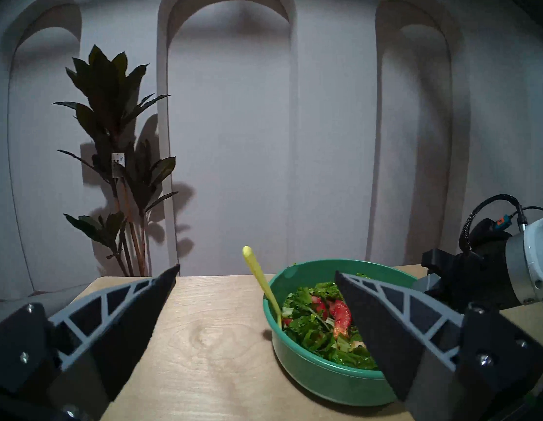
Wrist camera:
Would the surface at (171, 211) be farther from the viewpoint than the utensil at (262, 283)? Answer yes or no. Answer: Yes
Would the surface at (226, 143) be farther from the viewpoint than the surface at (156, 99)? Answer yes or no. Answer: Yes
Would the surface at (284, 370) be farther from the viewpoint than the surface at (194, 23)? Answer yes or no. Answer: No
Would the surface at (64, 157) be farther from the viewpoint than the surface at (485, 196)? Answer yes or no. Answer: No
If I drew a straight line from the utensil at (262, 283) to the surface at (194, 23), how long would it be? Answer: 5.6 feet
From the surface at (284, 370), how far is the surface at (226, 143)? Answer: 4.7 feet
